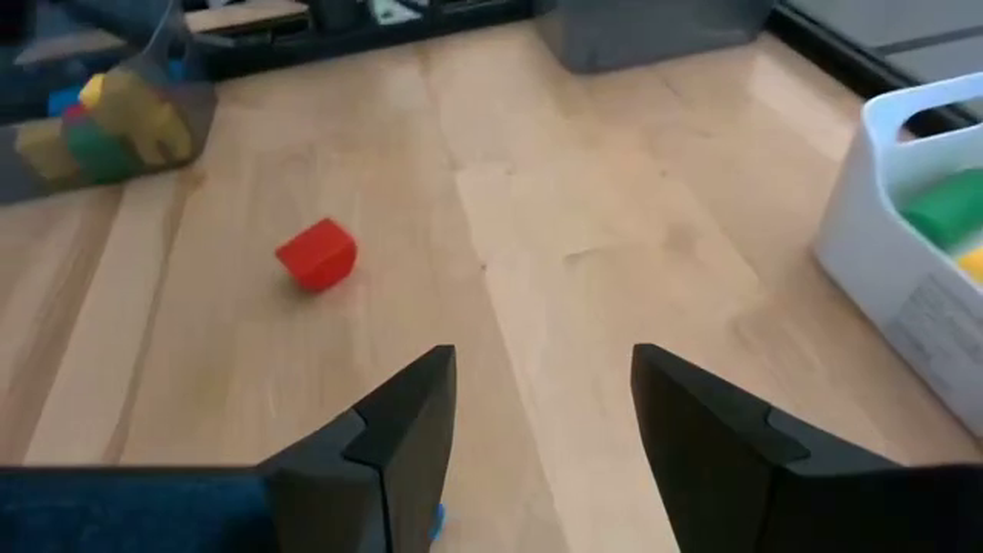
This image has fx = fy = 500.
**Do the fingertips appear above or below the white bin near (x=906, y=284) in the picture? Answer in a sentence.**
In the picture, the fingertips are below the white bin near (x=906, y=284).

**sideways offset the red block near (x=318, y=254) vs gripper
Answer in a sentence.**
The lateral move that lines the hand up with the red block near (x=318, y=254) is 10.7 cm to the left.

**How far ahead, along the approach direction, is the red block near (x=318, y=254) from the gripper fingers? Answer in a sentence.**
The fingertips would draw even with the red block near (x=318, y=254) after a forward move of 16.7 cm.

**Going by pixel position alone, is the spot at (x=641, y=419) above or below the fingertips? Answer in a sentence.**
In the frame, the spot at (x=641, y=419) is below the fingertips.

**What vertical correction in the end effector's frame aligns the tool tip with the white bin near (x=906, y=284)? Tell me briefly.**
Shift 2.1 cm down.

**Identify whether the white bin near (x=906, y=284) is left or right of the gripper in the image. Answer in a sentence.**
To reach the white bin, the hand has to go right.

